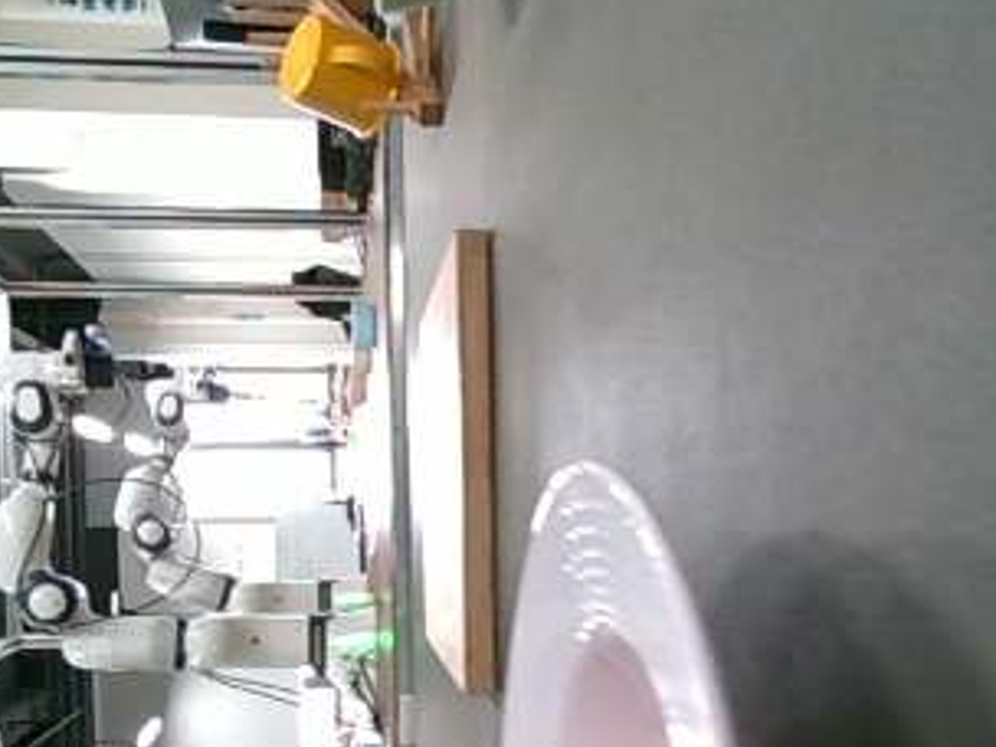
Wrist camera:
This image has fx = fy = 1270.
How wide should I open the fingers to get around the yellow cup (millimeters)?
85 mm
